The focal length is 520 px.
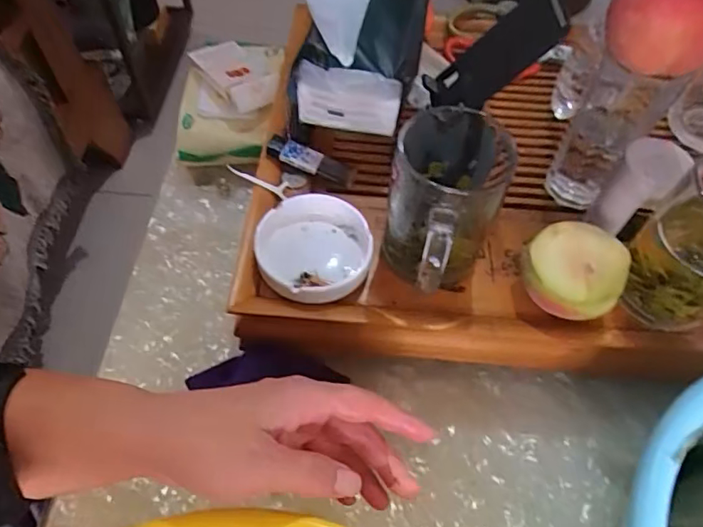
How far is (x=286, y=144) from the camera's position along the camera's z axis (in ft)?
1.468

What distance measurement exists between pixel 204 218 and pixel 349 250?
0.172m

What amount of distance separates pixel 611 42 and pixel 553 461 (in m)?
0.302

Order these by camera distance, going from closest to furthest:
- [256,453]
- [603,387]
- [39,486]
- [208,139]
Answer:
[256,453] → [39,486] → [603,387] → [208,139]

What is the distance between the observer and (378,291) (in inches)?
15.58

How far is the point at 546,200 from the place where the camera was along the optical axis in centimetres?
45.1

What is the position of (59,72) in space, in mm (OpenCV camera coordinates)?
(-486, -317, 857)

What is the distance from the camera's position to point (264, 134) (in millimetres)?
522

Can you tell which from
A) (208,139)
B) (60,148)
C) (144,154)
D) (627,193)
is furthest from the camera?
(144,154)

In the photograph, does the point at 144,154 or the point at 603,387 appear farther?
the point at 144,154

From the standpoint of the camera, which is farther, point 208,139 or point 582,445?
point 208,139

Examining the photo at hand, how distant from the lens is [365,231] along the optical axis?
1.329 feet

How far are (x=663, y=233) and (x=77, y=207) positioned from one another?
886mm

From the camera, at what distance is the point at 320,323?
37.8 centimetres

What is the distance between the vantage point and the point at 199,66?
53.7cm

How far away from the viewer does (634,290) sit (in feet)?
1.268

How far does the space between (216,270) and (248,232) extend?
0.096 metres

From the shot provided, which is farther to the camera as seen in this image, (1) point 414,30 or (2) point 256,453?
(1) point 414,30

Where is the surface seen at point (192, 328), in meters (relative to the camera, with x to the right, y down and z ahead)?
(-0.138, 0.057, 0.448)

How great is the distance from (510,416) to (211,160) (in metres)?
0.371

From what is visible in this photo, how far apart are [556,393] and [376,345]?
159 mm

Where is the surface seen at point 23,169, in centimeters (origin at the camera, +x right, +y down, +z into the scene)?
(-47.9, -13.8, 75.3)

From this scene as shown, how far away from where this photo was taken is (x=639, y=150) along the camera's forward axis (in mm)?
369
